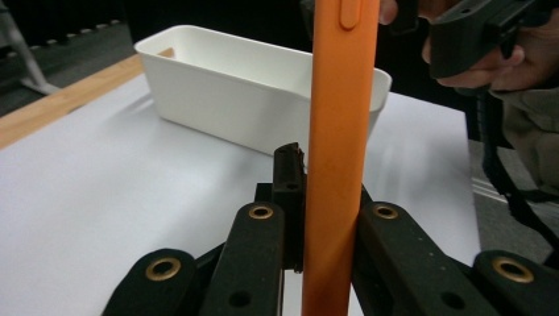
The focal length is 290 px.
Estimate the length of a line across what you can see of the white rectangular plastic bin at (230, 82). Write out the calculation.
Actual size ≈ 12.9 cm
Edge pixels: (212, 135), (235, 36)
Apparent size = √((235 − 212)² + (135 − 36)²) = 102 px
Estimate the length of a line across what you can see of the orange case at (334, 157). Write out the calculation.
Actual size ≈ 1.3 cm
Edge pixels: (309, 156), (363, 159)
Apparent size = √((363 − 309)² + (159 − 156)²) = 54 px
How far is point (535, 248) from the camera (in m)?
1.051
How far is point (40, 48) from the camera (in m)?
1.864
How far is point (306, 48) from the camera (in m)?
0.961
